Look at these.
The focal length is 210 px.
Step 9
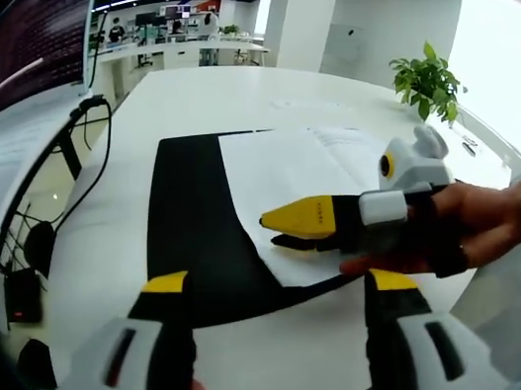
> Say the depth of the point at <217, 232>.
That's 229 mm.
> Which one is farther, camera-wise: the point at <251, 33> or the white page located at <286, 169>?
My answer is the point at <251, 33>.
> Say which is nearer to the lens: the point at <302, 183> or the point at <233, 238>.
The point at <233, 238> is closest.
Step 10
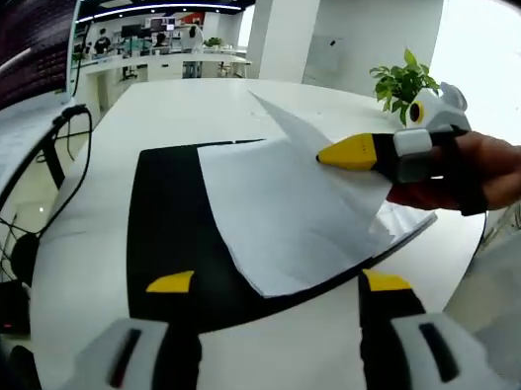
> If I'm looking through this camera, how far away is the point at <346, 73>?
Roughly 2577 mm.
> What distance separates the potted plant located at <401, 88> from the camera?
669 mm or so.
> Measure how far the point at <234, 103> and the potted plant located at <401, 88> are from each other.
They're about 724 mm apart.
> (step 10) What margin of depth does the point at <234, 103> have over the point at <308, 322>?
About 450 mm.
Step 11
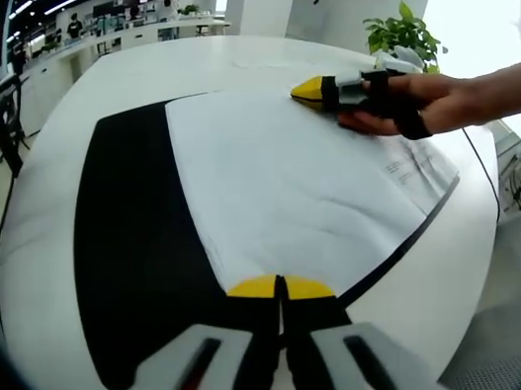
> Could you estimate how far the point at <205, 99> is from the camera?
Roughly 268 mm from the viewpoint.
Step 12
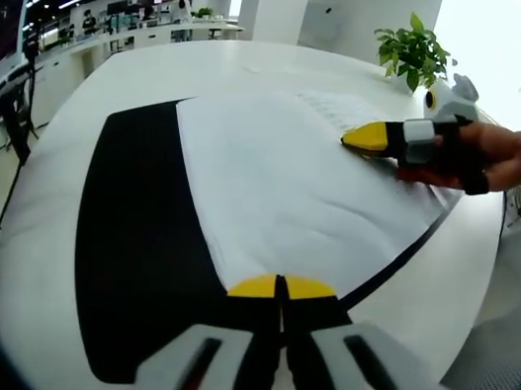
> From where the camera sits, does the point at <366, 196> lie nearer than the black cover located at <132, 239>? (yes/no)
No
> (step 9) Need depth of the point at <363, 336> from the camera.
It's 150 mm away.
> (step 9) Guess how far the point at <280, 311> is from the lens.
I'd estimate 172 mm.
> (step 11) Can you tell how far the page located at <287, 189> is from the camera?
Its depth is about 172 mm.
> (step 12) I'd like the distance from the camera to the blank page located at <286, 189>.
About 175 mm.
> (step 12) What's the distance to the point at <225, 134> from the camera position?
About 222 mm.
